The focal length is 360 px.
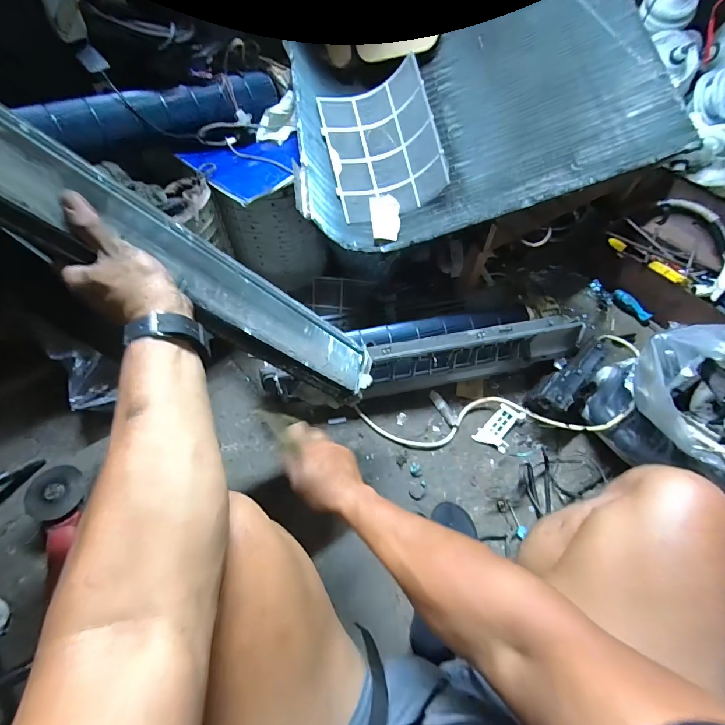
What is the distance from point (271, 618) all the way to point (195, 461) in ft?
0.474

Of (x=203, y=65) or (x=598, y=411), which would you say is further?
(x=598, y=411)

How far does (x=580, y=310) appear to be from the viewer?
1023 mm

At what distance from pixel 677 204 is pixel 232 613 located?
133.5cm

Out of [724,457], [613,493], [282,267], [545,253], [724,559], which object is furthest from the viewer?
[545,253]

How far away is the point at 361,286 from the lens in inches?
36.97

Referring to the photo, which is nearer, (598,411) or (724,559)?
(724,559)

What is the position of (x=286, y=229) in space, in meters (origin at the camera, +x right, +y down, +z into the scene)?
(-0.173, -0.304, 0.830)

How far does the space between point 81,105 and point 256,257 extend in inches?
15.39

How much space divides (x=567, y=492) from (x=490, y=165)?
701 mm

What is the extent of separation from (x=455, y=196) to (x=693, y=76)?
33.27 inches

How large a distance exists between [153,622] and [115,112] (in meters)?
0.752

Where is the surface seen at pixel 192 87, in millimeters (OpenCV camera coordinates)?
(-313, -505, 669)

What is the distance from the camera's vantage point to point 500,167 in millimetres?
700

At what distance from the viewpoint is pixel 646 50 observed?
63.0 centimetres

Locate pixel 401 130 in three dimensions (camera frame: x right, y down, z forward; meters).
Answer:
(0.082, -0.481, 0.754)

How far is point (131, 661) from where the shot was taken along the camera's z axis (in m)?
0.196

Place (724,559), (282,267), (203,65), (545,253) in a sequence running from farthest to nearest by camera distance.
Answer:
1. (545,253)
2. (282,267)
3. (203,65)
4. (724,559)

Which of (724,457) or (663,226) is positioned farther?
(663,226)

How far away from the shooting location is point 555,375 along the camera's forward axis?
2.592 ft

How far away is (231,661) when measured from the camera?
270mm

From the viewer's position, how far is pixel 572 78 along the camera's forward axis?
67.6cm

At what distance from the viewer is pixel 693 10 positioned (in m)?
0.931
